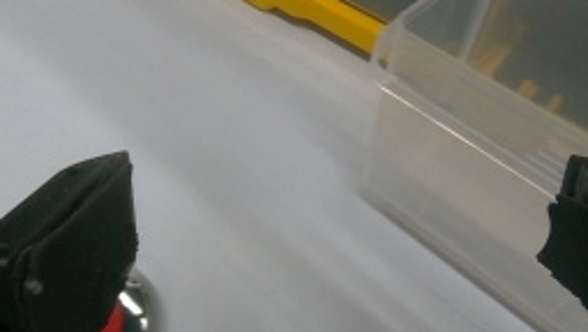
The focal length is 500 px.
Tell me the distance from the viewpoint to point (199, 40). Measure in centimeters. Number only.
29.6
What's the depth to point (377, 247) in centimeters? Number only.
21.8
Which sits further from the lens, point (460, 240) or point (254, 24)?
point (254, 24)
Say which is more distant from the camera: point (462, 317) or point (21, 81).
point (21, 81)
